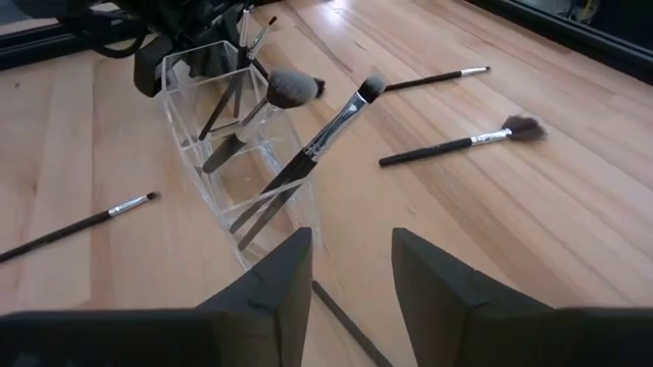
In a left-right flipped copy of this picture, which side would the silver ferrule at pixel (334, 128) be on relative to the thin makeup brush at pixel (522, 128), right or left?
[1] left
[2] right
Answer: [2]
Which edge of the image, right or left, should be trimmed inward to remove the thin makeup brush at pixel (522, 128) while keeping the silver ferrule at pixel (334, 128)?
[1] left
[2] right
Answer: [2]
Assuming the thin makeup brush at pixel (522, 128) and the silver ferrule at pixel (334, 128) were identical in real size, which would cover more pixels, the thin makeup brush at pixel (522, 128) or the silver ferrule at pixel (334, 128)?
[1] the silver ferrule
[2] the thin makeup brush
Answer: [1]
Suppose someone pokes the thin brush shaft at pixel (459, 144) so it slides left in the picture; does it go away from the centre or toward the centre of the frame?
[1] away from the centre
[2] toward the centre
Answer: [2]
